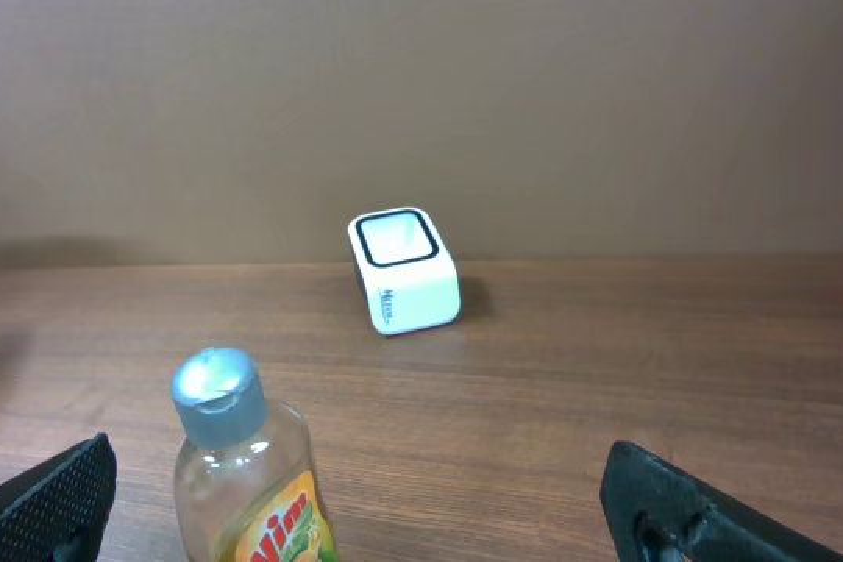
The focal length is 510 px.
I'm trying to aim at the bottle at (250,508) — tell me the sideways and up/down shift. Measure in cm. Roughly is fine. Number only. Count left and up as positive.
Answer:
4, -8
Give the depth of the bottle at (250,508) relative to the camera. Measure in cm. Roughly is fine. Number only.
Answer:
19
